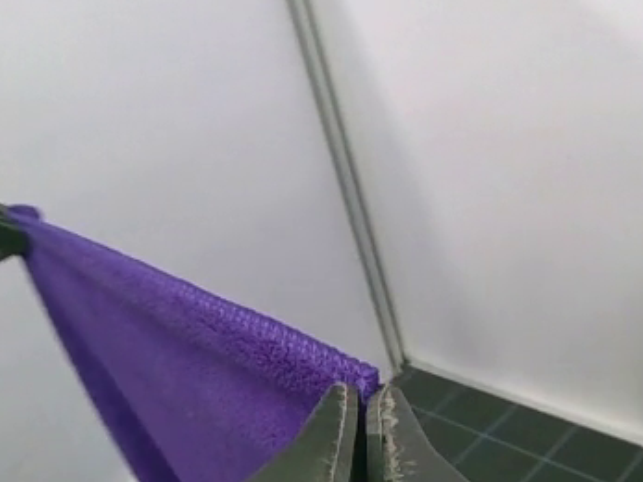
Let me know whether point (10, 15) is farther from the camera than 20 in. yes
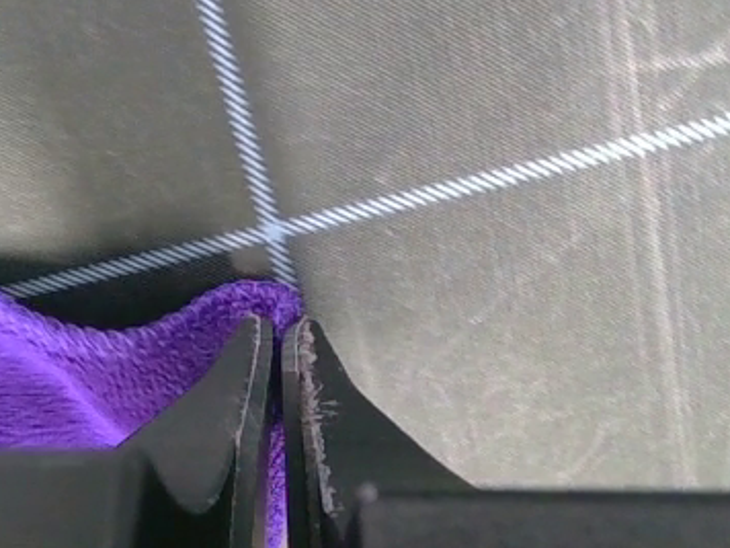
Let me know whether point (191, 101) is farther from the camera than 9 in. no
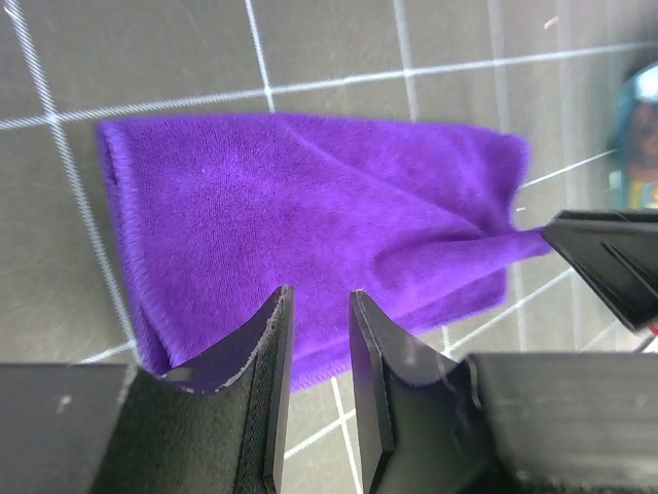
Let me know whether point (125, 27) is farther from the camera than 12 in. no
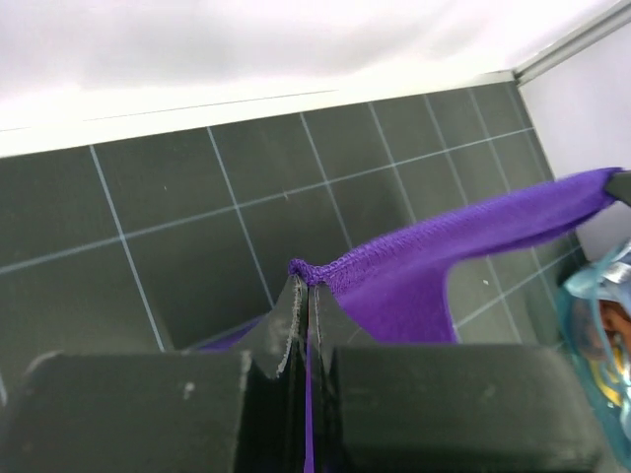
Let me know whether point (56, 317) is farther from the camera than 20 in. no
